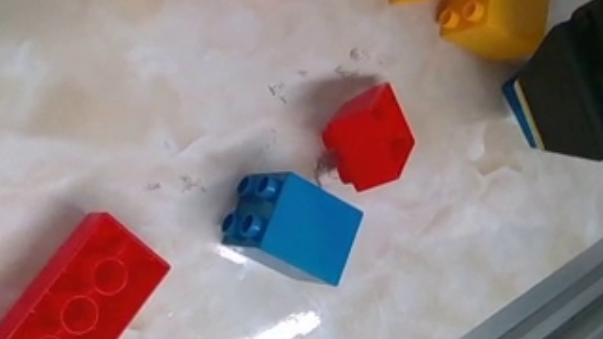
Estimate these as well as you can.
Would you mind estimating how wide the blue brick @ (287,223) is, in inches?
1.9 in
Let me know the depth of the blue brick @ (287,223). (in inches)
10.9 in
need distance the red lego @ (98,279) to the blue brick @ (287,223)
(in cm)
7.2 cm
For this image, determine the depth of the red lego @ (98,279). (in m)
0.252 m
